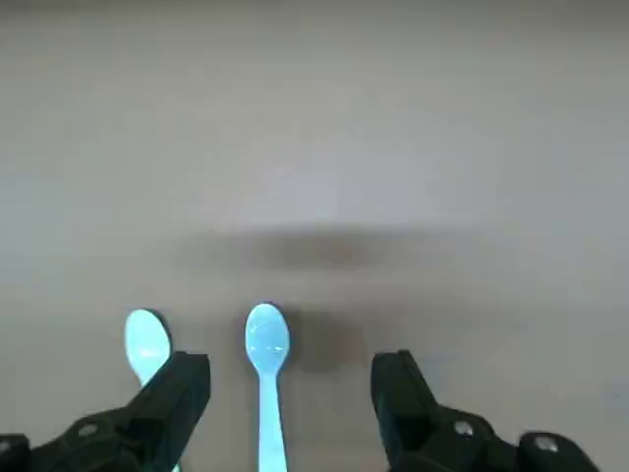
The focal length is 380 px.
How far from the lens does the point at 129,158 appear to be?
28.3cm

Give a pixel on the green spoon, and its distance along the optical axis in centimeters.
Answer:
(145, 339), 28.6 centimeters

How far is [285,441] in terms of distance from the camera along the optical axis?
11.58 inches

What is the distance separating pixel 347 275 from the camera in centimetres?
28.5

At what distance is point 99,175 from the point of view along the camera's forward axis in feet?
0.933

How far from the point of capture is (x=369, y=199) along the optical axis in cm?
28.1

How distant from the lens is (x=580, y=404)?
0.287 metres

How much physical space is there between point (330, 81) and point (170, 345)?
23.2 centimetres

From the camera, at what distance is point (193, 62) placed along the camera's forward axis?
27.7 centimetres

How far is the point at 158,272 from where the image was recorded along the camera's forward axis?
0.288m

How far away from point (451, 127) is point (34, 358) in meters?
0.364

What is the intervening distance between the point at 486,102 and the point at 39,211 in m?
0.344

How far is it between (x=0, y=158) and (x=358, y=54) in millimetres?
279

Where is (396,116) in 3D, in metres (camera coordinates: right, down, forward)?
(0.058, -0.090, 0.277)

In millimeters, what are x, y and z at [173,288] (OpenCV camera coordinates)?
(-110, 37, 289)

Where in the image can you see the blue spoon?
(265, 341)
